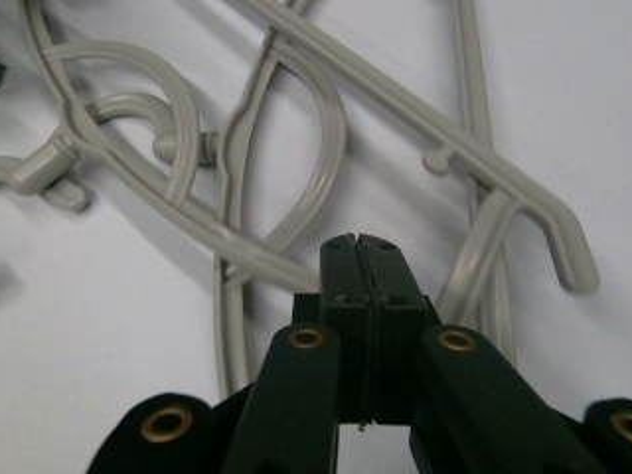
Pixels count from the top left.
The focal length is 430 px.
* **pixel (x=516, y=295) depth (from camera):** 0.152 m
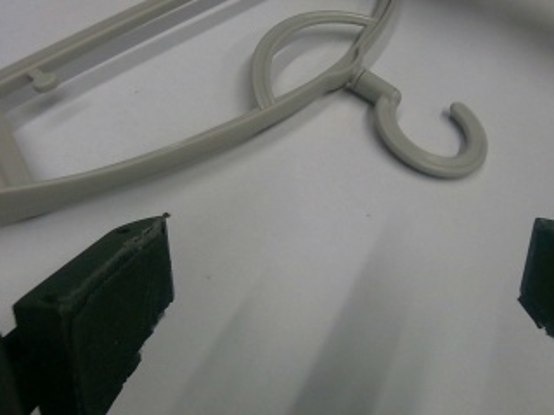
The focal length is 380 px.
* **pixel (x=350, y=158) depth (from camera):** 0.183 m
